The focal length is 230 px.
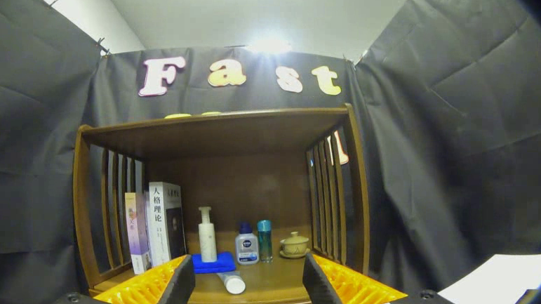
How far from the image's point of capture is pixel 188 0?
179.8 centimetres

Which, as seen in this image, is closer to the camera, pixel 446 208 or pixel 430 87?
pixel 446 208

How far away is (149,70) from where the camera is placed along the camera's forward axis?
1276 mm

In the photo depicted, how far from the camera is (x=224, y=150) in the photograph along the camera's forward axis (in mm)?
650

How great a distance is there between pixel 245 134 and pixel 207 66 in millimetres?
1165

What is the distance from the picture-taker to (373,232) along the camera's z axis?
1.13 metres

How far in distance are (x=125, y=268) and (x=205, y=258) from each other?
22.4cm

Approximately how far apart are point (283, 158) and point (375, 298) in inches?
26.09

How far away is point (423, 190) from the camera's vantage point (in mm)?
899

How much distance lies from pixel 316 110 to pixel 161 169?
1.780 ft

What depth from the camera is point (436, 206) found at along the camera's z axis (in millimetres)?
815

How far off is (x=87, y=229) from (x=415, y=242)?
1189mm

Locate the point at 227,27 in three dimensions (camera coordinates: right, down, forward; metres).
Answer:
(-0.460, -1.684, 2.293)

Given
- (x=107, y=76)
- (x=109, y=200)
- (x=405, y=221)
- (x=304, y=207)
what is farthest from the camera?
(x=107, y=76)

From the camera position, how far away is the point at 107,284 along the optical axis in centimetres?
31.5

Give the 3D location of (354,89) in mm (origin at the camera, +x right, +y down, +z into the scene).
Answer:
(648, -557, 1637)

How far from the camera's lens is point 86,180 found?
0.36 m

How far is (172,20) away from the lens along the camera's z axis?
204.5 centimetres

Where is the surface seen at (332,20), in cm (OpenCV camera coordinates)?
(73.9, -174.4, 215.8)

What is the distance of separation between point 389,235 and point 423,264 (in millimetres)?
281

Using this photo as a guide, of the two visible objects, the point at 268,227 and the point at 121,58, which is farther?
the point at 121,58

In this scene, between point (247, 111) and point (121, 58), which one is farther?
point (121, 58)

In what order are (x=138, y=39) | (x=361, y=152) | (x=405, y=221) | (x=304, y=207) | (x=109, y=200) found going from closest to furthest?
(x=361, y=152) < (x=109, y=200) < (x=304, y=207) < (x=405, y=221) < (x=138, y=39)
